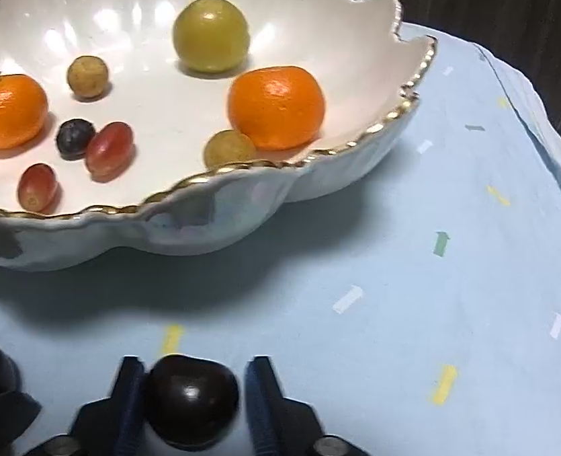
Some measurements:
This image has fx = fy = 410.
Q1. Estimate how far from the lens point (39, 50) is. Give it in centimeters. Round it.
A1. 23 centimeters

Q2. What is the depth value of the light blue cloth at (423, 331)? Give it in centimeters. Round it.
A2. 14 centimeters

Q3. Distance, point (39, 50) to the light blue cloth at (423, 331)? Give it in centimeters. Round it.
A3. 28 centimeters

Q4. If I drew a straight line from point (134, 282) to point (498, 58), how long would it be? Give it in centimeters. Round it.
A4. 56 centimeters

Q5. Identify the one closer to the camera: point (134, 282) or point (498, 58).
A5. point (134, 282)

